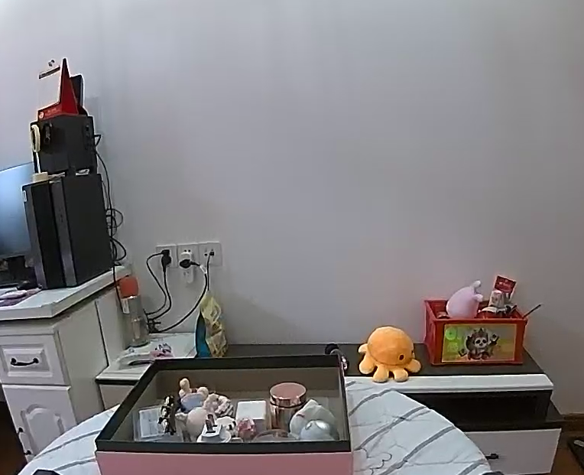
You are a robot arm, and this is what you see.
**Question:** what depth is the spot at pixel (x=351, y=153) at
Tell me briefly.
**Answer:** Depth: 162 cm.

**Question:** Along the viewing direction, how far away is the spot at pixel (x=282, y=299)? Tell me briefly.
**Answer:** It's about 171 cm away.

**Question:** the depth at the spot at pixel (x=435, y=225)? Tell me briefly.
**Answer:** Roughly 162 cm from the viewpoint.

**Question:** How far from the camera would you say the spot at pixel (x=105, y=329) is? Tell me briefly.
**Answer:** Estimated at 153 cm.

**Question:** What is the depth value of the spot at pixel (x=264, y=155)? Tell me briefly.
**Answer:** Around 165 cm.

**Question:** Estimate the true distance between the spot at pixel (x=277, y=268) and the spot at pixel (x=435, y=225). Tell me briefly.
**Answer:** Straight line: 58 cm.

